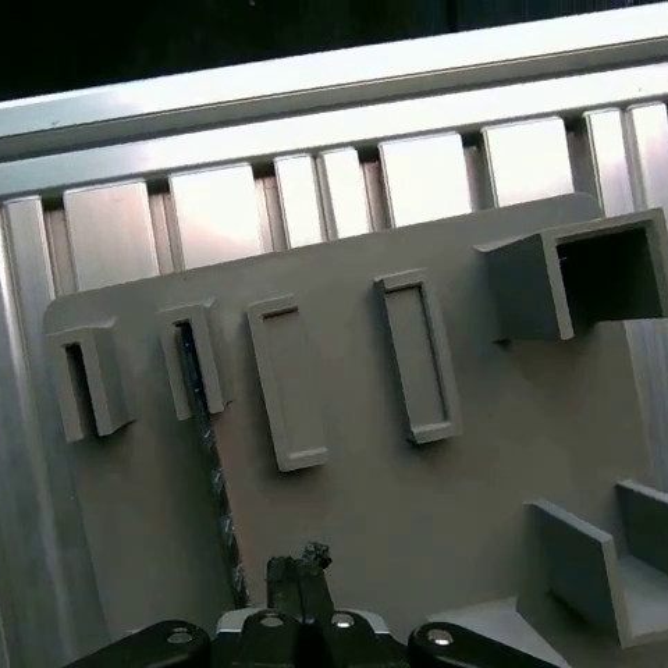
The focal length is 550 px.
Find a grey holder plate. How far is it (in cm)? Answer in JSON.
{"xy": [391, 416], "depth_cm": 19.9}
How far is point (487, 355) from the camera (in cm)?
19.9
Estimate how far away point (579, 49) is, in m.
0.205
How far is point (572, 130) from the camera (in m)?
0.209
